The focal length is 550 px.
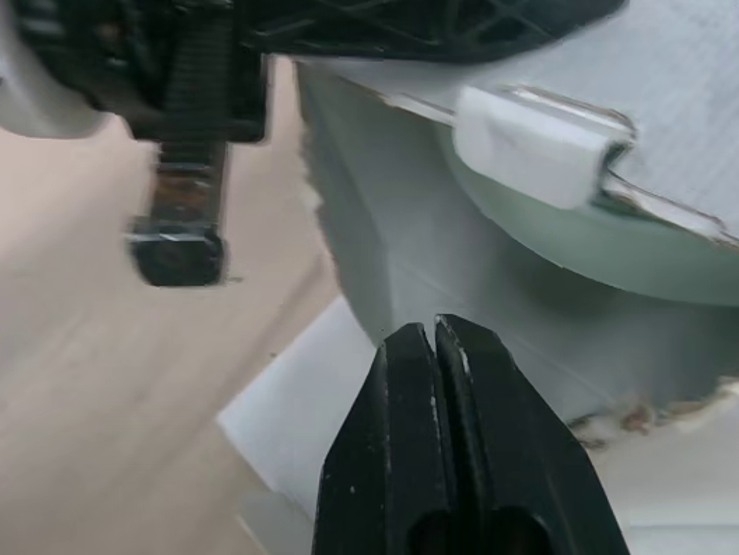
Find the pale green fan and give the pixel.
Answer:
(595,250)

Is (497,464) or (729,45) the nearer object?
(497,464)

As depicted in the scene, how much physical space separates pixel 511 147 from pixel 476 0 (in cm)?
2.7

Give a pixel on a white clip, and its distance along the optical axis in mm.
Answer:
[539,147], 98 mm

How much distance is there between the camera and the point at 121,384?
0.814ft

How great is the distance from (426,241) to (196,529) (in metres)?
0.131

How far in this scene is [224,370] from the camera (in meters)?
0.233

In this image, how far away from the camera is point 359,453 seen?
0.215 feet

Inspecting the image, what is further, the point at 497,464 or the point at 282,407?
the point at 282,407

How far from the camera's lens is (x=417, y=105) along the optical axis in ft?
0.360

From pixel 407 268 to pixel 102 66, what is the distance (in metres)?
0.118

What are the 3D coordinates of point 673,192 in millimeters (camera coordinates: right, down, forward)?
(49, -14, 88)

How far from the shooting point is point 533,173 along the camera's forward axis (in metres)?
0.101

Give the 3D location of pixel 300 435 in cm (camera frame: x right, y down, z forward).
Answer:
(-2.6, 5.8, 20.4)

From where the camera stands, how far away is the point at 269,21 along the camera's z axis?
10.3 cm

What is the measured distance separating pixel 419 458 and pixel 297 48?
8.1cm

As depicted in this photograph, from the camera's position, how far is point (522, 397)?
0.069 meters

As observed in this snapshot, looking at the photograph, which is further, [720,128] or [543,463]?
[720,128]

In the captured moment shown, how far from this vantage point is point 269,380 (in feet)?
0.731
